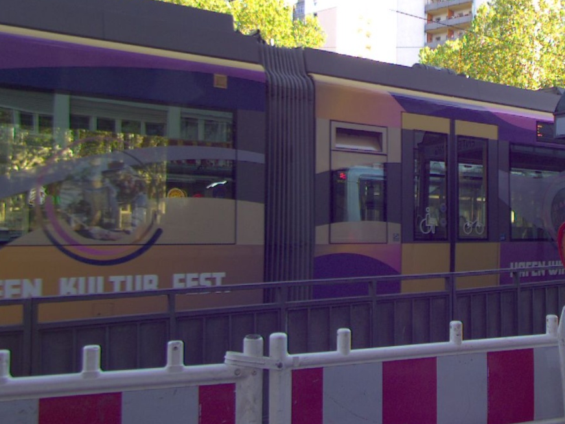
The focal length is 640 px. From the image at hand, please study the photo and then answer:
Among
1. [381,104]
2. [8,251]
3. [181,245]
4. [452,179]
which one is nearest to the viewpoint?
[8,251]

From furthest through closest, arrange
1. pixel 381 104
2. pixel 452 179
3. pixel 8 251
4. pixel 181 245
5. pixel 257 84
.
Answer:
pixel 452 179 > pixel 381 104 > pixel 257 84 > pixel 181 245 > pixel 8 251

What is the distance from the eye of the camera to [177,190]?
614cm

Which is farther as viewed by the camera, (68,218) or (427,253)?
(427,253)

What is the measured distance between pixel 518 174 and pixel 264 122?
3532mm

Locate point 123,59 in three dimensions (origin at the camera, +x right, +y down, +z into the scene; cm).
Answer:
(-136, -129, 596)

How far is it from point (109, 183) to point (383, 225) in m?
2.83

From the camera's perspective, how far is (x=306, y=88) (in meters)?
6.69

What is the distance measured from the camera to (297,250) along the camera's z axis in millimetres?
6651

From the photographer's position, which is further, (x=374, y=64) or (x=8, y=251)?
(x=374, y=64)

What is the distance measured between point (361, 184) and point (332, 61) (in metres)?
1.36

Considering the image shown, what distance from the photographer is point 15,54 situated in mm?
5672

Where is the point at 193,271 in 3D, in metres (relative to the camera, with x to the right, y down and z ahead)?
(-0.79, 0.53, 6.20)

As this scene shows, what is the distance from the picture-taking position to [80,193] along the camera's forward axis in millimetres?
5841

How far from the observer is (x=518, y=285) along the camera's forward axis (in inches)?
316

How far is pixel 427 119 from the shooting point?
7391 mm

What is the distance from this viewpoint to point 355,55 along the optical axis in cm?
725

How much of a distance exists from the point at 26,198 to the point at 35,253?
0.44 m

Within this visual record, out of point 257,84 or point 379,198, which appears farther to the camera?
point 379,198

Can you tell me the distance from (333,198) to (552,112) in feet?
9.86

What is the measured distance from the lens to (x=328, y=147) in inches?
268

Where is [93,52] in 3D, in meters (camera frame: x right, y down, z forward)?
(-1.59, -1.32, 5.90)

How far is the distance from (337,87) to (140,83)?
203cm
